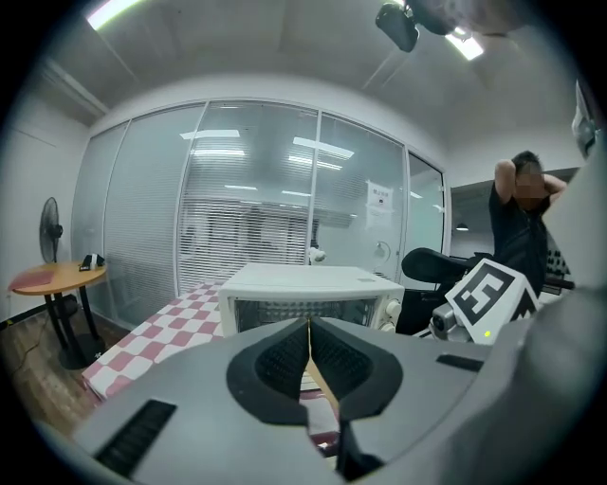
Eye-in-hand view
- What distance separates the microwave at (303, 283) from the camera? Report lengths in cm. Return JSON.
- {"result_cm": 30.9}
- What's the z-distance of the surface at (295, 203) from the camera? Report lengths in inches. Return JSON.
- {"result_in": 43.4}
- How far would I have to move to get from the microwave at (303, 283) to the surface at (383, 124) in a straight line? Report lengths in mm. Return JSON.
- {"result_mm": 1938}
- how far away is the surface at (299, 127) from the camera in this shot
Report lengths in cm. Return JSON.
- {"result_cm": 106.4}
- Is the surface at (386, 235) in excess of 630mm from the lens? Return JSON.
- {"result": true}
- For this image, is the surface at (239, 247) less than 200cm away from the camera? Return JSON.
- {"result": true}
